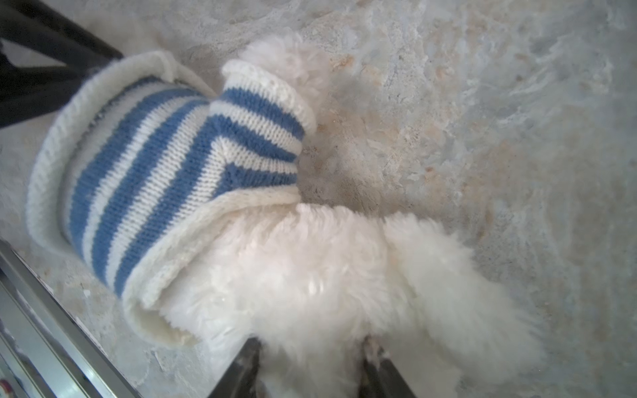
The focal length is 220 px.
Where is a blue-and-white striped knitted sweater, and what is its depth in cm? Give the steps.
Position in the image: (176, 158)
Edges: (84, 261), (258, 68)
Size in pixels = sqrt((258 - 84)**2 + (261 - 68)**2) = 260 px
Actual size ~ 10.9 cm
Depth = focal length * actual size / size in pixels = 220 * 10.9 / 260 = 9.2 cm
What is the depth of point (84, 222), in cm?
9.5
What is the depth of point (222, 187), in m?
0.088
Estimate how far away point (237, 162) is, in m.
0.090
